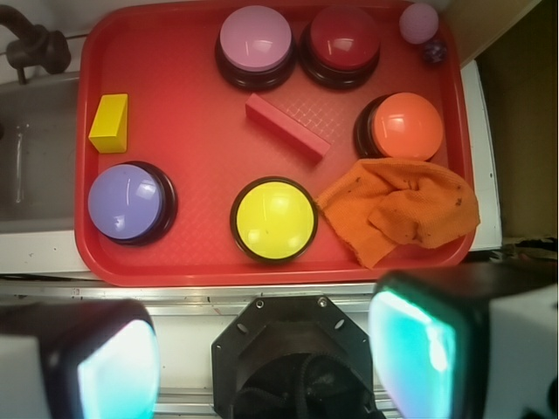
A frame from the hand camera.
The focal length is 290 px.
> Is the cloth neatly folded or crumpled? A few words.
It is crumpled.
> please estimate depth for the surface at x=217, y=248
A rough figure will do. Don't use digits.
Thirty-one centimetres.
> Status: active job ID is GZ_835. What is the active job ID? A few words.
GZ_835
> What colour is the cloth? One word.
Orange
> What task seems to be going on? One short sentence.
A gripper seems to be positioned to press or pick up items on a tray.
